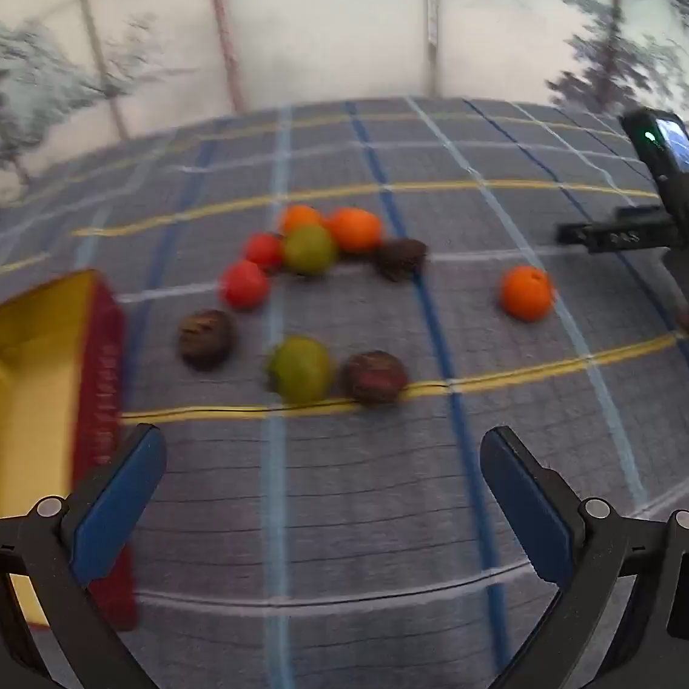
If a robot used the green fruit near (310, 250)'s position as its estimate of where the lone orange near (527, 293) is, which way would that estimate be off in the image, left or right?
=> left
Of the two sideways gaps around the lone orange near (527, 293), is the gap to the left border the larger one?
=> yes
